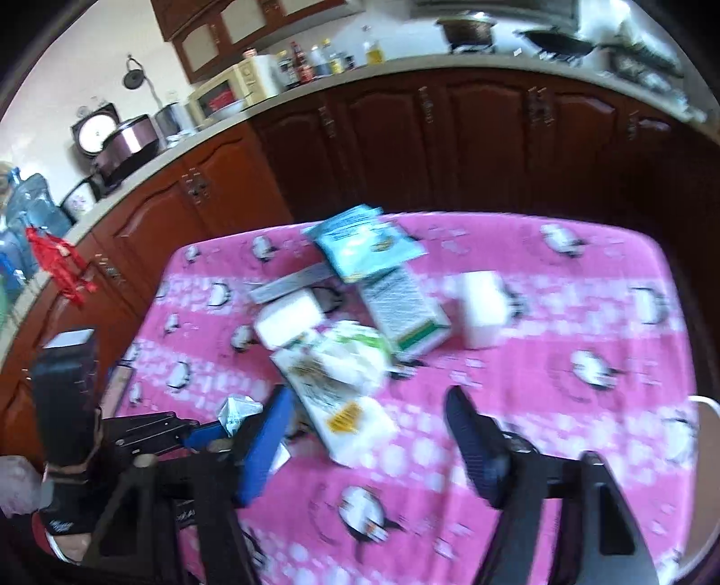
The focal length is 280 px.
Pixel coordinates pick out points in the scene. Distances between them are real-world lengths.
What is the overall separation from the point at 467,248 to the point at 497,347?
0.358 feet

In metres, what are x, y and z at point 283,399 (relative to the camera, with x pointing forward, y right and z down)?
(0.112, -0.033, 0.034)

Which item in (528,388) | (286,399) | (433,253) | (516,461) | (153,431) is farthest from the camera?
(433,253)

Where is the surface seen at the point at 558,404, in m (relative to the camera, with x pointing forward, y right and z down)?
(0.178, 0.161, 0.069)

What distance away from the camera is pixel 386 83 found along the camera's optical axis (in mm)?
731

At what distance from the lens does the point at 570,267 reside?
0.738 ft

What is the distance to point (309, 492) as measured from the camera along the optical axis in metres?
0.19

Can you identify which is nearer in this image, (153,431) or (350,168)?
(153,431)

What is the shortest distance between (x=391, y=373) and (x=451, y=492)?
0.12 meters

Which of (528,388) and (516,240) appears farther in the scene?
(516,240)

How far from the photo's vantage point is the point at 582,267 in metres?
0.22

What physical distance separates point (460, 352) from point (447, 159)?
38.44 inches

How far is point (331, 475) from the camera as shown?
197 mm

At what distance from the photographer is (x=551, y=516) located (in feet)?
0.41

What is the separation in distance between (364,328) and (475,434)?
17.0 centimetres

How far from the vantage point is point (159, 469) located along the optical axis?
0.07 meters

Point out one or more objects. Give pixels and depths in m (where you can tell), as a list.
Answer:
- long grey box [293,284]: 0.302 m
- small white block [482,306]: 0.213 m
- white stool [707,450]

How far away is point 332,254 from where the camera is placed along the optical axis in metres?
0.24
